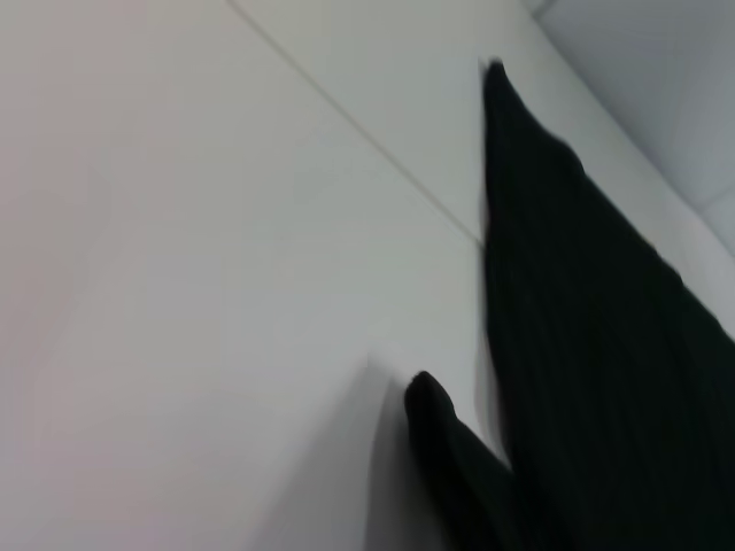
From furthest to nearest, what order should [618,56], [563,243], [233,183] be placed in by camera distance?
1. [618,56]
2. [563,243]
3. [233,183]

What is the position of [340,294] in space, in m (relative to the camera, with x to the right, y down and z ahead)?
(-0.008, 0.006, 0.280)

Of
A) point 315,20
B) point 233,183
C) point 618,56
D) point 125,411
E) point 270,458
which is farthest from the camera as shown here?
point 618,56

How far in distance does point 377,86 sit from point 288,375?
23.8cm

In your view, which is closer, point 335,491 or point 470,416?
point 335,491

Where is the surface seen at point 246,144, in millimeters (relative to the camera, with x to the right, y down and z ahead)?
(-46, -56, 287)

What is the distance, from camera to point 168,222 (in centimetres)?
23.0

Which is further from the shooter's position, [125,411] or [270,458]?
[270,458]

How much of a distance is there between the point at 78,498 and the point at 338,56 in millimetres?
302

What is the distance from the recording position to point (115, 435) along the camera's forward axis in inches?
6.96

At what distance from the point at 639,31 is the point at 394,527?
81.2 cm

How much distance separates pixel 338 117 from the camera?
36.2cm

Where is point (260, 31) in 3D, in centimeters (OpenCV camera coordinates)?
(-4.9, -12.3, 34.8)

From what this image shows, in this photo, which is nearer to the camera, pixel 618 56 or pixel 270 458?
pixel 270 458

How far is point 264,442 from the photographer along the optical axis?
21.1 cm

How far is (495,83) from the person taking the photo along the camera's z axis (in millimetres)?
587

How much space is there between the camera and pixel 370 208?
0.337 m

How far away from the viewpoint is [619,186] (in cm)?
75.1

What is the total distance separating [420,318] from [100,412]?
169 millimetres

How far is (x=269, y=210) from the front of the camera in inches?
10.81

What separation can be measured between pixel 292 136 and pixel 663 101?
751 mm

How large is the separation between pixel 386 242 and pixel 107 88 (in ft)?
0.463

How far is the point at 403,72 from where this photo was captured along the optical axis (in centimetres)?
46.2
